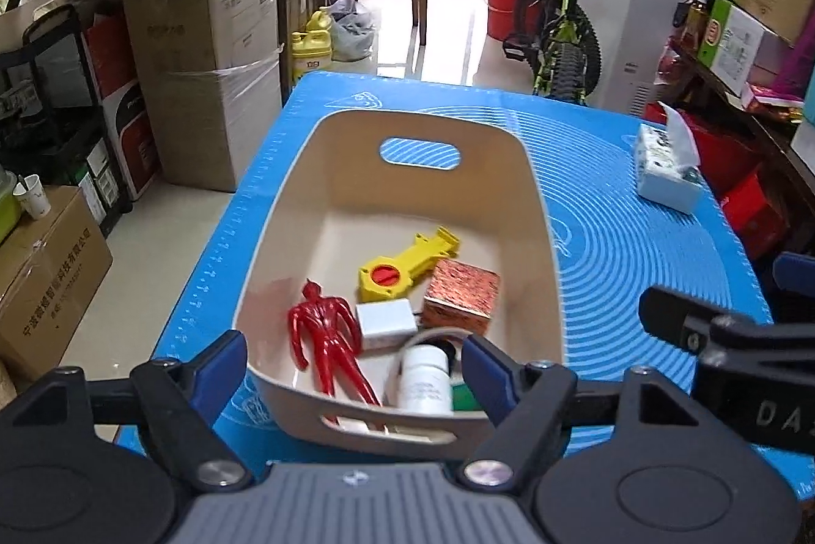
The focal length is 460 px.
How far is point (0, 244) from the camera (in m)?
0.738
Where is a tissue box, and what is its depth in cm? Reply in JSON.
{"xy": [663, 183], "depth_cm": 50.8}
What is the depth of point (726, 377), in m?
0.084
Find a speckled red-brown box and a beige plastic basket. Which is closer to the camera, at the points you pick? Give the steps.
Speckled red-brown box: at (463, 294), depth ≈ 37.0 cm
Beige plastic basket: at (343, 208), depth ≈ 48.9 cm
Compare the depths: 37.0 < 48.9
Answer: speckled red-brown box
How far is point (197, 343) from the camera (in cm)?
37.4
